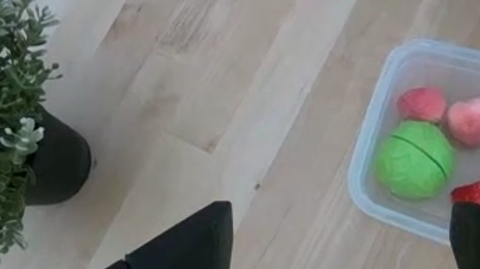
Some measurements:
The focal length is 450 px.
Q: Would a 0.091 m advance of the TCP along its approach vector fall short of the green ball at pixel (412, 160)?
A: yes
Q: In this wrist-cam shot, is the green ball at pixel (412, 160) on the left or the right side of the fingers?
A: right
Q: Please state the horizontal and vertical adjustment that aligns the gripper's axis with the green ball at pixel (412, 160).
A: right 0.059 m, down 0.052 m
